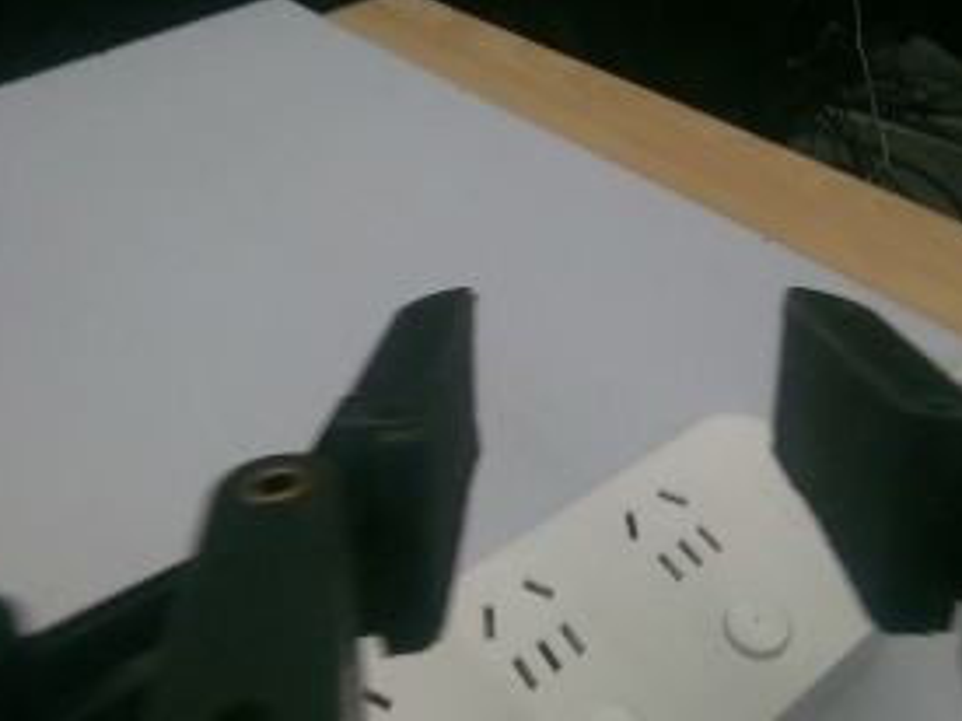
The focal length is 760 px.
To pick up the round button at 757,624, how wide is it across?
1.4cm
